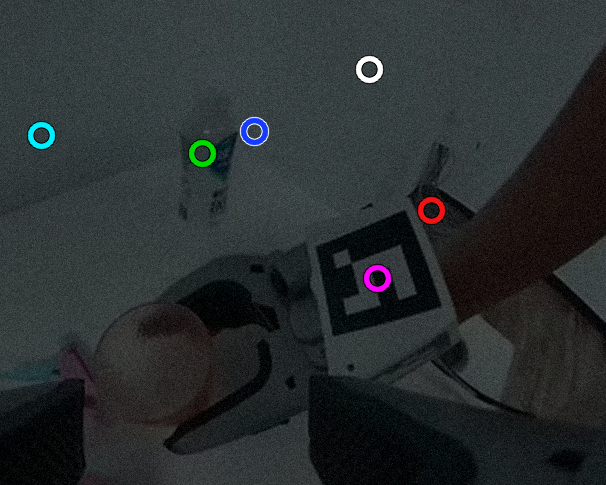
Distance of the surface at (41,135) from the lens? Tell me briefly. The depth of the surface at (41,135) is 311 mm.
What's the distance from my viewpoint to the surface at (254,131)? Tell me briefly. From the lens, the surface at (254,131) is about 701 mm away.
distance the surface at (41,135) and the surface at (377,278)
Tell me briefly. distance from the surface at (41,135) to the surface at (377,278) is roughly 464 mm
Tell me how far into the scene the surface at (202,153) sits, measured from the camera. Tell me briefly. The distance from the camera to the surface at (202,153) is 319 mm.
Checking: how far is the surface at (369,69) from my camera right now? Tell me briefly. The distance from the camera to the surface at (369,69) is 972 mm.
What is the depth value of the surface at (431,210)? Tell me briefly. The surface at (431,210) sits 2339 mm from the camera.
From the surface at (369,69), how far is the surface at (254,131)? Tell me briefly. Measured in 3D, the distance from the surface at (369,69) to the surface at (254,131) is 539 mm.
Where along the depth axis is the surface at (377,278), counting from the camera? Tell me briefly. From the lens, the surface at (377,278) is about 152 mm away.
